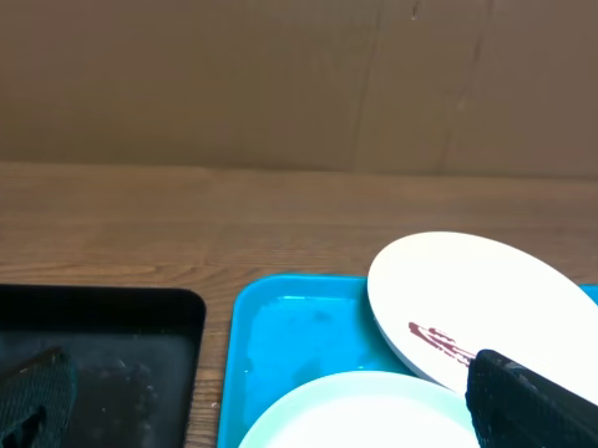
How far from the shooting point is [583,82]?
58.7cm

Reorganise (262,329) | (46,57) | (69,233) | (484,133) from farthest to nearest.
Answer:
(484,133) > (46,57) > (69,233) > (262,329)

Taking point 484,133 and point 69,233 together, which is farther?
point 484,133

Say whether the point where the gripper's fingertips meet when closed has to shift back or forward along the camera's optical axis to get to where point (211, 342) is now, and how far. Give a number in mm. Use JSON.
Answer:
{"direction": "forward", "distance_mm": 217}

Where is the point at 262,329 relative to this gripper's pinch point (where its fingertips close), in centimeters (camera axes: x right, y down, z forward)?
(-2.3, 5.1, 23.2)

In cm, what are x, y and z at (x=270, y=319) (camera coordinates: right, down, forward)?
(-2.4, 8.0, 33.7)

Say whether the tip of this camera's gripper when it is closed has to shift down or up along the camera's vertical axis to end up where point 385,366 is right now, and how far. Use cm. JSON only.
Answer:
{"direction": "down", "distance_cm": 7.2}

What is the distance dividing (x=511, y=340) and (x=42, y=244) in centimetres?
44.9

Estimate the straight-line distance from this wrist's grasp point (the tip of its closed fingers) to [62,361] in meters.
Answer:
0.046

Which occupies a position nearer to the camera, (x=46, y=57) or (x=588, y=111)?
(x=46, y=57)

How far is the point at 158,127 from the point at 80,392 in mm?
408

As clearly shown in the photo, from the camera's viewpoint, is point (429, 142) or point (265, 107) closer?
point (265, 107)

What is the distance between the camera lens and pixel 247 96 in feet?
1.830

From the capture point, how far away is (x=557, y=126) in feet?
2.033

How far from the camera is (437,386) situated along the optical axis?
0.886 feet

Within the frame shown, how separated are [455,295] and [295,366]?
6.51 inches

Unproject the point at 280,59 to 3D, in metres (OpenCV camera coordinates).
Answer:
(-0.025, -0.218, 0.533)

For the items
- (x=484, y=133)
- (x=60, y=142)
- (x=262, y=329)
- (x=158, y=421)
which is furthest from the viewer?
(x=484, y=133)

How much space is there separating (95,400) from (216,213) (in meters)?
0.266

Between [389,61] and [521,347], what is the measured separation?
0.386m

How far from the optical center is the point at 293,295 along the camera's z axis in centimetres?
36.2

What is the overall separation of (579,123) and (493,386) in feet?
2.213

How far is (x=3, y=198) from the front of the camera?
478mm

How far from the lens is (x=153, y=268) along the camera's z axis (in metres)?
0.385

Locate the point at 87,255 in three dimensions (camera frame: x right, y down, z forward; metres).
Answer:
(-0.213, 0.032, 0.393)

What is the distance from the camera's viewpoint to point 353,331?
1.092 feet

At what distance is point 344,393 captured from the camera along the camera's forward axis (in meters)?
0.265
